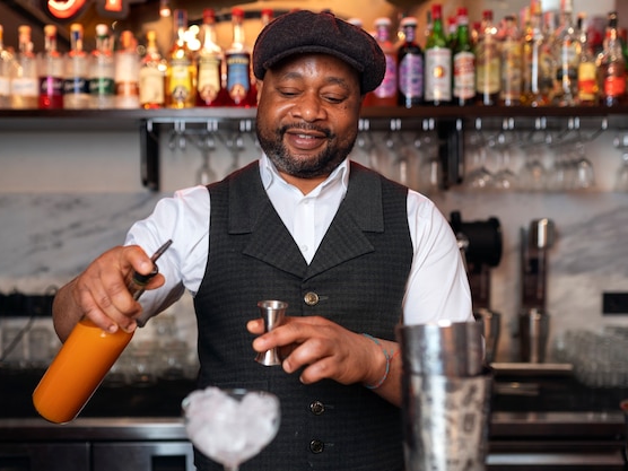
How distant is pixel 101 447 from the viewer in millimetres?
2276

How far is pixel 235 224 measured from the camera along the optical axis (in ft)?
5.31

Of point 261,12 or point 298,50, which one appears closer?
point 298,50

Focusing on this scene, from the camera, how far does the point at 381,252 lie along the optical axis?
1.62 m

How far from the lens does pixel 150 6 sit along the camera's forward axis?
114 inches

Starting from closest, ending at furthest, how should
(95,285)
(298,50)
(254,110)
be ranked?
(95,285) < (298,50) < (254,110)

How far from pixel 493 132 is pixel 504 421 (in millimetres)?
1095

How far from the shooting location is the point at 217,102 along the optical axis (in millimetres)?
2682

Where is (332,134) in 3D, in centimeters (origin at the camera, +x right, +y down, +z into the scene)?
(4, -20, 160)

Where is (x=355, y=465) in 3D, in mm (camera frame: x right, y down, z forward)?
(78, 437, 1551)

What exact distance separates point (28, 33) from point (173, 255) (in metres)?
1.42

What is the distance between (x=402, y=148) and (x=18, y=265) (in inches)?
57.2

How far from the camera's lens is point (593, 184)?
2.83m

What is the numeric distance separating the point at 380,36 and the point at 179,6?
75cm

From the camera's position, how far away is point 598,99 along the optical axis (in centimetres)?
271

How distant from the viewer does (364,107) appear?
2.57 m

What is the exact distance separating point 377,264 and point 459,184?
131cm

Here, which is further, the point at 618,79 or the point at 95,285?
the point at 618,79

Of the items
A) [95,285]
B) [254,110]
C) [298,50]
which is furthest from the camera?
[254,110]

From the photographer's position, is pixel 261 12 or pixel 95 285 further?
pixel 261 12

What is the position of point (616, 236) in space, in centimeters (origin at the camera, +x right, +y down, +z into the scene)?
(112, 0, 305)

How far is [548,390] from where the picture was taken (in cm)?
262

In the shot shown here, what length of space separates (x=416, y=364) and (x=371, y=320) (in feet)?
2.45
